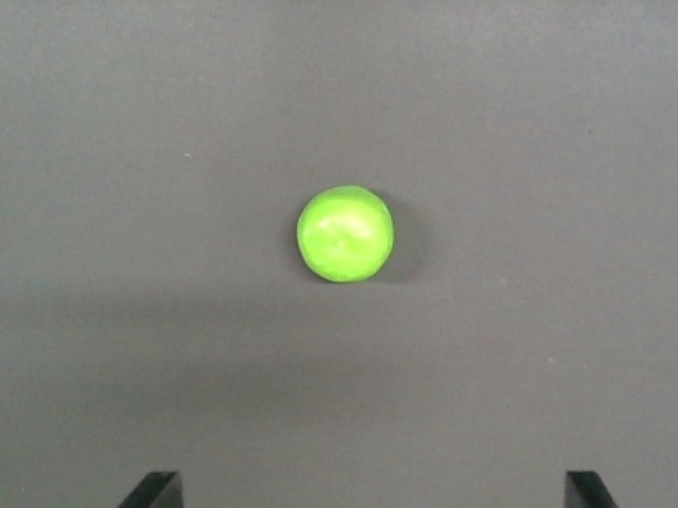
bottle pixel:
No bottle visible
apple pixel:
(344, 232)
